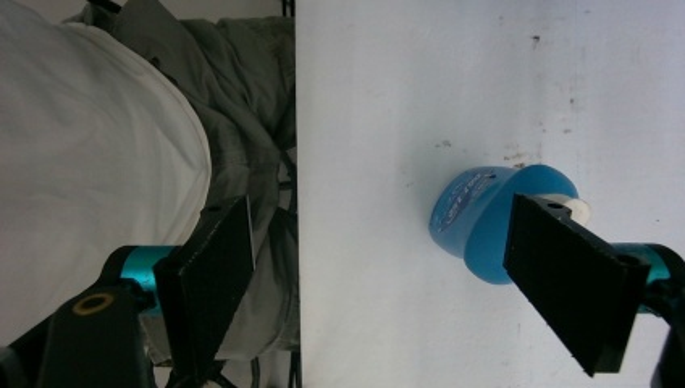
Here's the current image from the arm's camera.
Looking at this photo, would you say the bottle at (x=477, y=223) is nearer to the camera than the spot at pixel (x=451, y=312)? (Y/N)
Y
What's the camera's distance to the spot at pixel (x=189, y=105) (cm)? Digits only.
38
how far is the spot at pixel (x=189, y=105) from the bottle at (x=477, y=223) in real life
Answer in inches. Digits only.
12
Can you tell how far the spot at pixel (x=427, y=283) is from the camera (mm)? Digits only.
382
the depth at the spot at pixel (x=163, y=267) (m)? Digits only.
0.07
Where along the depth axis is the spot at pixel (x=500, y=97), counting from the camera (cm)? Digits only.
37
